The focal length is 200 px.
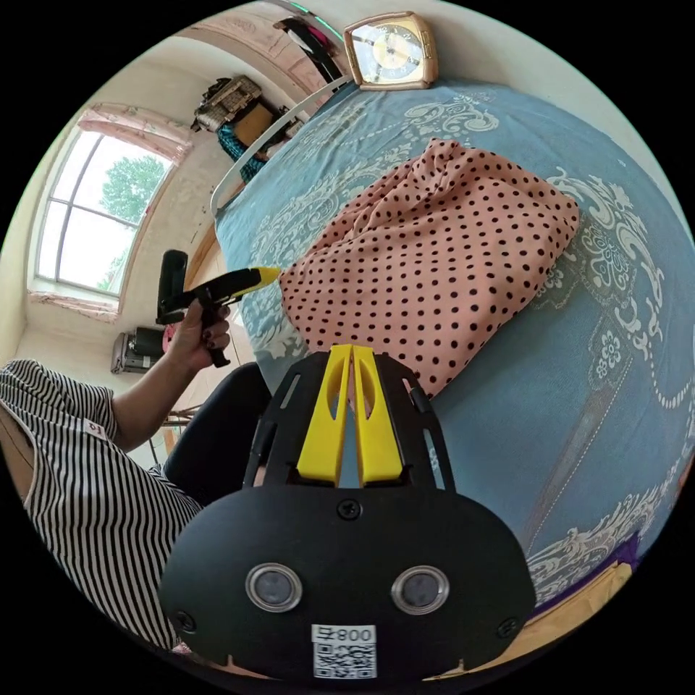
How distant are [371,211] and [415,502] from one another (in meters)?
0.377

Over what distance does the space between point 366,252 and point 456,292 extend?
0.154 m

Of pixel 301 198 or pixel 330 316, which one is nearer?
pixel 330 316

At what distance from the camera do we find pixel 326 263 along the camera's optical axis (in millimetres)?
320

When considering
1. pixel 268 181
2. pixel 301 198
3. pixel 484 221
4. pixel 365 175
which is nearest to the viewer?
pixel 484 221

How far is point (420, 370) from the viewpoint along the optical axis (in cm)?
24.0

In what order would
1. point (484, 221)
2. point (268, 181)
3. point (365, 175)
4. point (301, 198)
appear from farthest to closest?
point (268, 181) > point (301, 198) > point (365, 175) > point (484, 221)

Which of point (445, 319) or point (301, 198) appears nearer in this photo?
point (445, 319)

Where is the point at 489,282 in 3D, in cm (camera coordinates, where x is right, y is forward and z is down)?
(16.8, 20.2, -8.5)

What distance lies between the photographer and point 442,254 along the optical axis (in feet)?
0.801

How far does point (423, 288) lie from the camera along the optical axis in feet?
0.827

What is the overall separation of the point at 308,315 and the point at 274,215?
0.439m

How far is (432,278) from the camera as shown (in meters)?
0.248

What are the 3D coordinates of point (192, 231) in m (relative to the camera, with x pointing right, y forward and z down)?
(-2.641, 2.392, -2.033)

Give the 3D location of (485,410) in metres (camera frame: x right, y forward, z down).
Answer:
(0.165, 0.210, 0.069)

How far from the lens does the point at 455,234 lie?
0.775 feet

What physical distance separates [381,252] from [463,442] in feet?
0.966

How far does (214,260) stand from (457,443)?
366.1cm

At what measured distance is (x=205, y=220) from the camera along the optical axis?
243.0 cm

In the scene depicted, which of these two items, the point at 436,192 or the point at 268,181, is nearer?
the point at 436,192

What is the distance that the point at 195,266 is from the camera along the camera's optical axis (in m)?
2.858

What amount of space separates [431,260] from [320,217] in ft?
0.984

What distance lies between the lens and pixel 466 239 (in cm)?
22.7
